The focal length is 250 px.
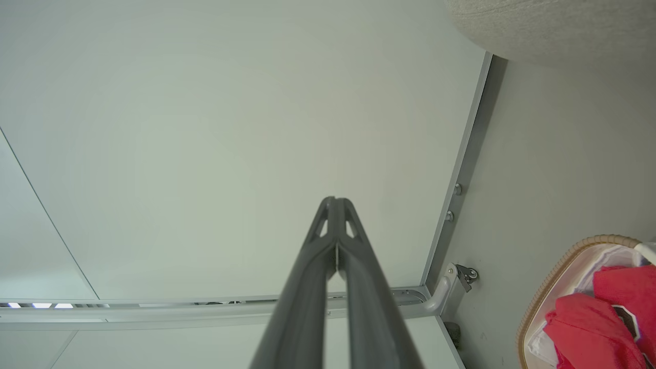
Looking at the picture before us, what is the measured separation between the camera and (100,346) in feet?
2.278

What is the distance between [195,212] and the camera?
0.692 m

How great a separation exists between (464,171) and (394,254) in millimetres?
350

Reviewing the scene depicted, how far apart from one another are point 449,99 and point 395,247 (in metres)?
0.479

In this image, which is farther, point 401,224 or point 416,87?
point 401,224

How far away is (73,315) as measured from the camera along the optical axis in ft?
2.436

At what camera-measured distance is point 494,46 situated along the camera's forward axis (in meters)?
0.278

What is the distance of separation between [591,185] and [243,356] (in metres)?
0.898

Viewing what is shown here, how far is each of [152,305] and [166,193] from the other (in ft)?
1.561

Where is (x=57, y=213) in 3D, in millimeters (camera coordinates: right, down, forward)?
(-733, 81, 644)

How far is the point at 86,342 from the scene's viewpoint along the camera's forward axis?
69.9 centimetres

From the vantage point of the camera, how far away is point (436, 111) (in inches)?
24.75

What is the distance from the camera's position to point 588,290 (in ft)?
1.085

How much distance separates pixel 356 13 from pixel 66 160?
0.761 meters

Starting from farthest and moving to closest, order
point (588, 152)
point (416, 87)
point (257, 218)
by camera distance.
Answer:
point (257, 218)
point (416, 87)
point (588, 152)

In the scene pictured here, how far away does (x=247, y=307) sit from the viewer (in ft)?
2.691

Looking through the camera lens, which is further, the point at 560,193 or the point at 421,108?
the point at 421,108

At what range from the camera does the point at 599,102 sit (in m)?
0.403

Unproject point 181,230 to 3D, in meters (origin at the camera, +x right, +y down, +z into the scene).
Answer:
(-0.418, 0.133, 0.713)

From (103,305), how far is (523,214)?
1287 mm

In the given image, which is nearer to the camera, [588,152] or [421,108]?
[588,152]

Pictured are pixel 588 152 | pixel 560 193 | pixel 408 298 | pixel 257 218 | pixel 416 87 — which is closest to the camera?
pixel 588 152

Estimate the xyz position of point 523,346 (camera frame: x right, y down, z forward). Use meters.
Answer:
(0.318, 0.265, 0.393)
